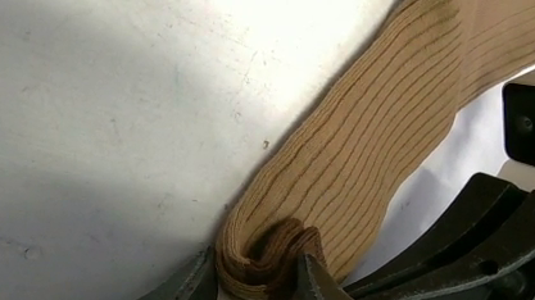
Looking down from my wrist, is the sock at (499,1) off to my left? Reply YES or NO.
NO.
After going 9 cm forward, am I still short of the sock? Reply YES or NO.
YES.
